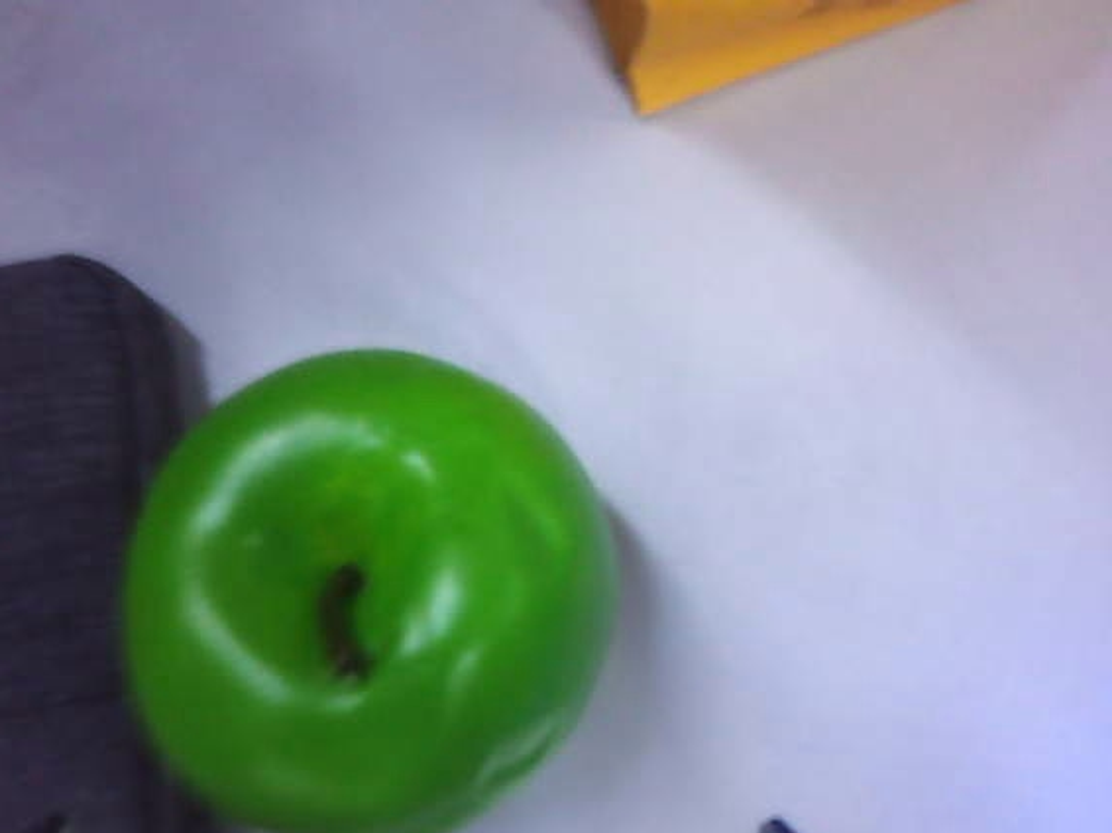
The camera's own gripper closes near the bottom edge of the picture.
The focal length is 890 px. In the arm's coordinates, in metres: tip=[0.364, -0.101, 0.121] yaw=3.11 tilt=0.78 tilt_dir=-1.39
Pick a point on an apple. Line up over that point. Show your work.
Apple: pixel (372, 588)
Going straight down, the gripper lands at: (475, 801)
Error right in the image: about -0.014 m
Error up in the image: about 0.029 m
Image right, in the arm's axes = (cos(yaw), sin(yaw)) = (cos(3.11), sin(3.11)) = (-1.000, 0.032)
Image up, in the arm's axes = (-sin(yaw), cos(yaw)) = (-0.032, -1.000)
Move = error right * image right + error up * image up = -0.014 * (-1.000, 0.032) + 0.029 * (-0.032, -1.000) = (0.013, -0.029) m
Goal = tip + move = (0.364, -0.101) + (0.013, -0.029) = (0.377, -0.130) m
Length of the move = sqrt(0.013^2 + (-0.029)^2) = 0.032 m
Lined up already (within 0.02 m)? 0.032 >= 0.02, so no
